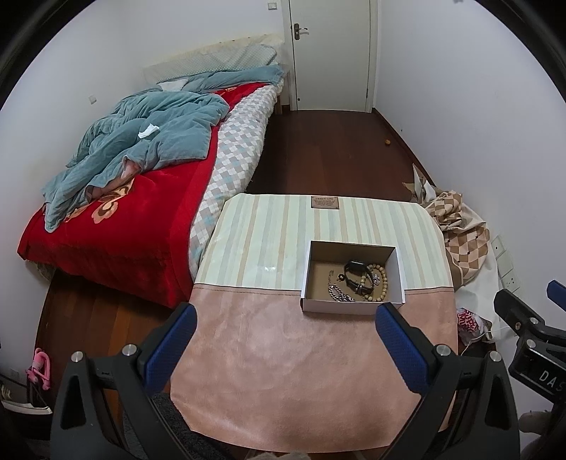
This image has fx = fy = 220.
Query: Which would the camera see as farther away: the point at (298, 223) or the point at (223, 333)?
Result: the point at (298, 223)
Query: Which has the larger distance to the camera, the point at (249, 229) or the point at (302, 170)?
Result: the point at (302, 170)
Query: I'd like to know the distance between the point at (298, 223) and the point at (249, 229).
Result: approximately 12.4 cm
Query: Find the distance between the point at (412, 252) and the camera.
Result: approximately 46.4 cm
